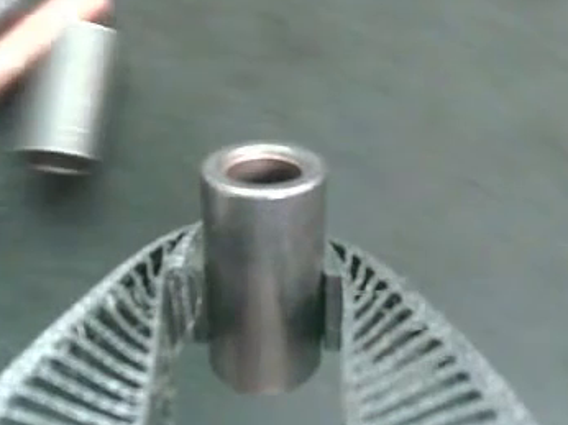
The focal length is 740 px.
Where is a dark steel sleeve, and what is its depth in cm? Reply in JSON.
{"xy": [263, 204], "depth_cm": 10.4}
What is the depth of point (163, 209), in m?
0.186
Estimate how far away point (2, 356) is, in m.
0.173
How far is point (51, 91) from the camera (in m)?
0.183
